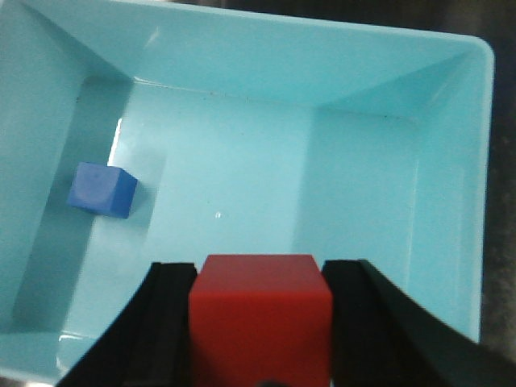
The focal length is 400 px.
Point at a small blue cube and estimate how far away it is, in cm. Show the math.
Location: (102, 189)
Edges: (96, 213), (108, 166)
Size in the image = √((108 − 96)² + (213 − 166)²) = 49 px
Actual size ≈ 3.7 cm
Depth = focal length × actual size / size in the image = 400 × 3.7 / 49 = 30.2 cm
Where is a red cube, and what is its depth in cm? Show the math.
Location: (260, 308)
Edges: (189, 320), (330, 320)
Size in the image = 330 − 189 = 141 px
Actual size ≈ 3.3 cm
Depth = focal length × actual size / size in the image = 400 × 3.3 / 141 = 9.4 cm
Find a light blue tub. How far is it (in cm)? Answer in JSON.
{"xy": [328, 140], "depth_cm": 35.0}
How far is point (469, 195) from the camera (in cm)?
24.2
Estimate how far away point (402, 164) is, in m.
0.343
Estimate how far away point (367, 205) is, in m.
0.334
